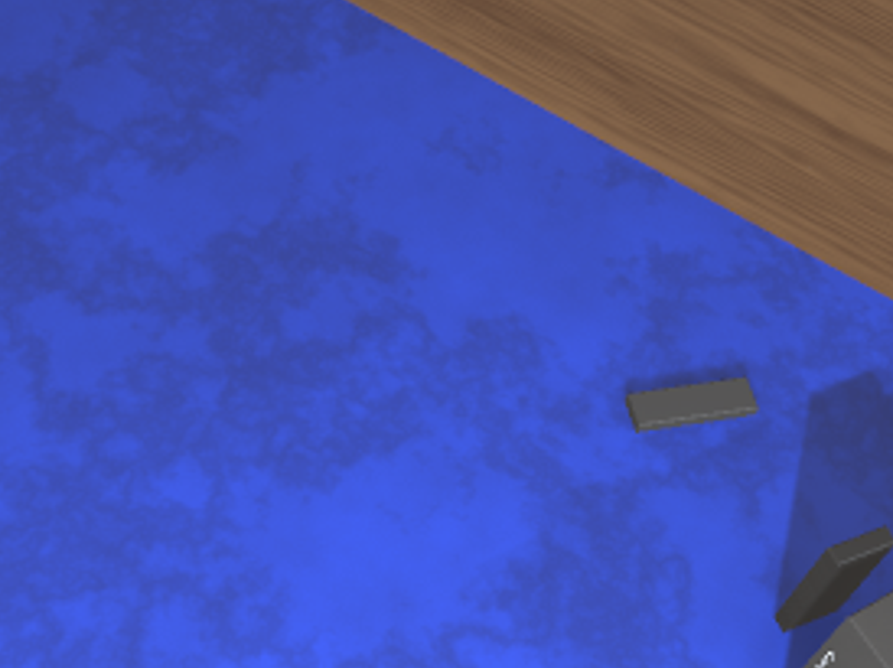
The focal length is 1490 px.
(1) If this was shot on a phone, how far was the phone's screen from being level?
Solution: Around 35 degrees.
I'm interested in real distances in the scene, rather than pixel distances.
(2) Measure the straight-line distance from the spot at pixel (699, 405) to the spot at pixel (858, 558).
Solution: Around 12.8 cm.
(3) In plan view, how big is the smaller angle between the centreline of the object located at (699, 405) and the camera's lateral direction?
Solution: Around 14 degrees.
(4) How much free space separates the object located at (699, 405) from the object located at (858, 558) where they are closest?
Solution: Around 9.5 cm.
